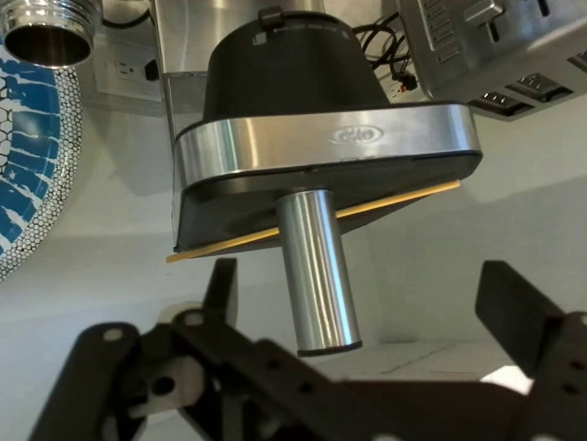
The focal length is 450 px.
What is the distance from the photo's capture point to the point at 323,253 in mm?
223

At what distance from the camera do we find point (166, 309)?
600mm

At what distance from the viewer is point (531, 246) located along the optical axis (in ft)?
2.352

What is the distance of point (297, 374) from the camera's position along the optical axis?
0.087 m

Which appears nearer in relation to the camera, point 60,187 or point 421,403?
point 421,403

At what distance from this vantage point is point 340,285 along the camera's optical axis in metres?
0.221

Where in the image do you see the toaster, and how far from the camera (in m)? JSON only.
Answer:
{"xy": [538, 43], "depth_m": 0.454}

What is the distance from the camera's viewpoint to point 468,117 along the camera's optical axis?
25.0 centimetres

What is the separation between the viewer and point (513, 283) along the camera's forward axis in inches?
5.55

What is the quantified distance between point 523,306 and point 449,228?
707 millimetres

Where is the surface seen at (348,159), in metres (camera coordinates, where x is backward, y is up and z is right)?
(-0.221, 0.030, 0.027)

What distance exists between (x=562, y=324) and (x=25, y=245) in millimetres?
485

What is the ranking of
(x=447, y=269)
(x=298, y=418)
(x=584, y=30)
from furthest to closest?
(x=447, y=269) → (x=584, y=30) → (x=298, y=418)

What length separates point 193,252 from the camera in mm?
355

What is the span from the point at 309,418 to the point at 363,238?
85.8cm

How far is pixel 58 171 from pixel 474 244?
64.5 centimetres

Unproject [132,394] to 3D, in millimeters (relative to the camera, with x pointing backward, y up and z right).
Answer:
(-105, -41, -38)

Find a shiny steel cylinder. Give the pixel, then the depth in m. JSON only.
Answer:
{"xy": [320, 276], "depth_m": 0.220}

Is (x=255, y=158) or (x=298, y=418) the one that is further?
(x=255, y=158)

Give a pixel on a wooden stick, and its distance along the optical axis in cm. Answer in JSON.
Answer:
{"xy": [397, 199], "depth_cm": 27.4}
